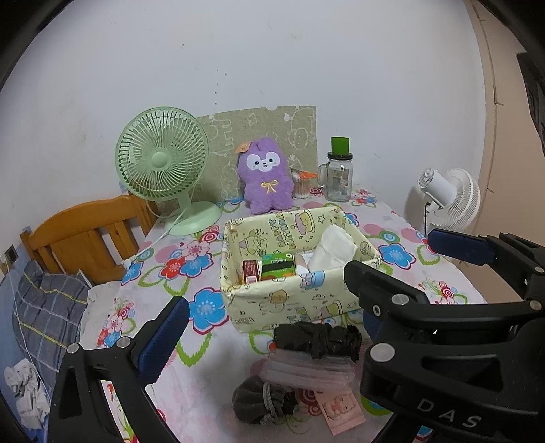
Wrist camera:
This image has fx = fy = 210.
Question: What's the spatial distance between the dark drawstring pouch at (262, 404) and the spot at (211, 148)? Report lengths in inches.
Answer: 24.8

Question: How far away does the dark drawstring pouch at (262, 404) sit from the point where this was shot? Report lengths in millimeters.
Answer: 159

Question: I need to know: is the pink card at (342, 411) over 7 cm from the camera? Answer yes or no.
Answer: yes

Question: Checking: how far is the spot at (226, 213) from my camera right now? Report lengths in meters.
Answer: 0.589

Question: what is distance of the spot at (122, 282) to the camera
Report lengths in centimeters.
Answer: 36.6

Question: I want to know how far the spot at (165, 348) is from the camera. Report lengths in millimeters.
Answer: 76

